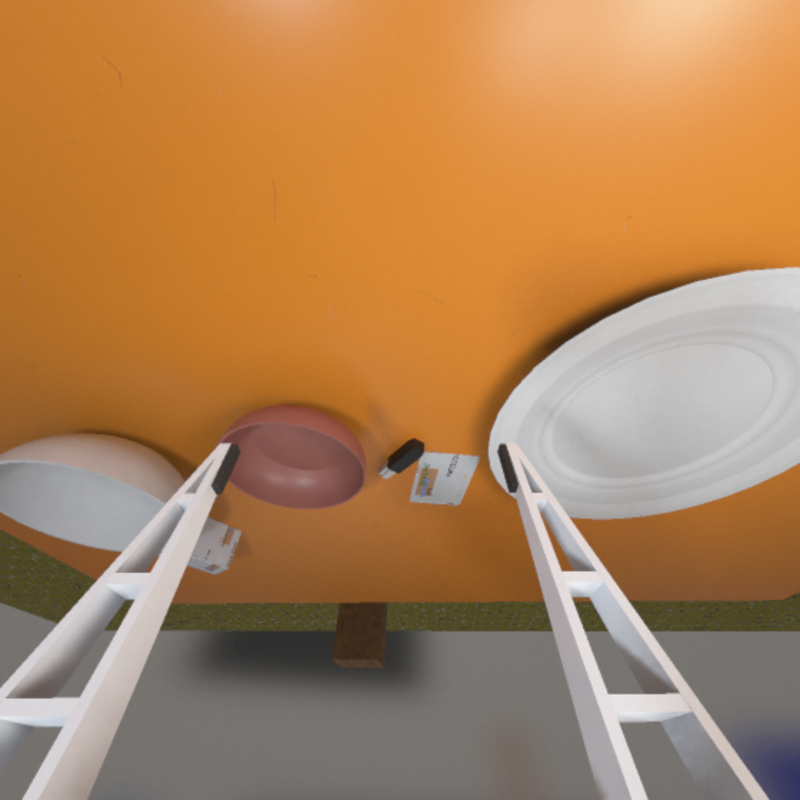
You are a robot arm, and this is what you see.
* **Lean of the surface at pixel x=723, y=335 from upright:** 73 deg
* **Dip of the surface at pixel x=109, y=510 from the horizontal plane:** 55 deg
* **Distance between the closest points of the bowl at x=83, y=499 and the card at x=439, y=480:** 20.3 centimetres
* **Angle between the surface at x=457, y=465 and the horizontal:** 0 deg
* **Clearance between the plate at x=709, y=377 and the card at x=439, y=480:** 1.8 centimetres
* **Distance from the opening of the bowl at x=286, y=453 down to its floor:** 3.0 centimetres
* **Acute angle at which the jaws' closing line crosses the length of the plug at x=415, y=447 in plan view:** 54 deg
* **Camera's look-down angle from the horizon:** 46 deg
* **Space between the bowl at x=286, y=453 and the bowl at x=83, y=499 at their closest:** 5.0 centimetres
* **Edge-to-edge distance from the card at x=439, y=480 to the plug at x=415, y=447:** 0.6 centimetres
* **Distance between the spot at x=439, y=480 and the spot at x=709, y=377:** 22.3 centimetres
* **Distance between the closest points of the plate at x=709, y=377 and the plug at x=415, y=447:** 5.2 centimetres
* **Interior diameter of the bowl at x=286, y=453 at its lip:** 11.0 centimetres
